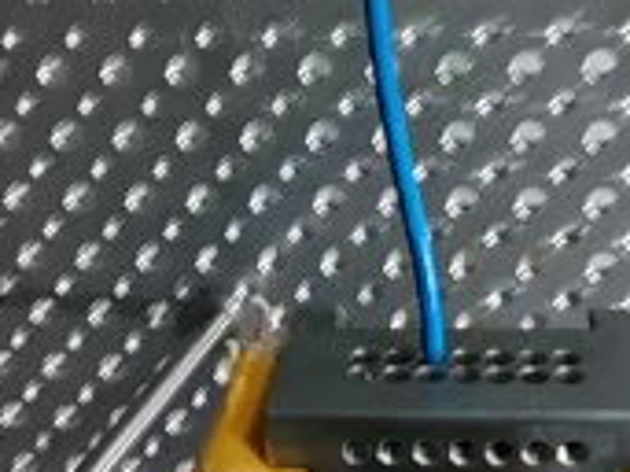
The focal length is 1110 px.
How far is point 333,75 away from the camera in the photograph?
1.032 ft

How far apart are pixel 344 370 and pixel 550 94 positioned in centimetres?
19.8

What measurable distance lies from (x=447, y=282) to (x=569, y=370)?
215 mm

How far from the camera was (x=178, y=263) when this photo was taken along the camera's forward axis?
0.353m

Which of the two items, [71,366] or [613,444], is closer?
[613,444]

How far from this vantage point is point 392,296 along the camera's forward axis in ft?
1.103

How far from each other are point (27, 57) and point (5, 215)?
0.054 meters

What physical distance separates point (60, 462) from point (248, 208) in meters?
0.125

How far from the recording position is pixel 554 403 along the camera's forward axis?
0.109 metres

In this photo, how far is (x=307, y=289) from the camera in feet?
1.134

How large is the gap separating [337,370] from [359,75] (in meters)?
0.203

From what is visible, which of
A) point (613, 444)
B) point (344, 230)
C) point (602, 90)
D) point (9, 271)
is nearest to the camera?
point (613, 444)

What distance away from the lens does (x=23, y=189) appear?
0.361 m

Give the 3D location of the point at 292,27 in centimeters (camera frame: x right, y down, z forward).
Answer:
(-0.6, -5.8, 31.3)

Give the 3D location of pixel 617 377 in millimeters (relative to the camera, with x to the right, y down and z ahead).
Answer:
(31, 15, 113)

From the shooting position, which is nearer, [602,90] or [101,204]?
[602,90]

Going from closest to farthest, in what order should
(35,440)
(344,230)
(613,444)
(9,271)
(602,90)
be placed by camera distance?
(613,444)
(602,90)
(344,230)
(9,271)
(35,440)

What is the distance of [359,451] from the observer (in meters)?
0.112

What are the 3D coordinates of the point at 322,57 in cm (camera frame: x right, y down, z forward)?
(0.2, -5.0, 31.4)

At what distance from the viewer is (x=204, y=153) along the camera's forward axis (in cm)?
33.6

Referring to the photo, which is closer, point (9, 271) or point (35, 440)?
point (9, 271)

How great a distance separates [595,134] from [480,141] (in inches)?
1.27

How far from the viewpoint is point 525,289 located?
323 mm
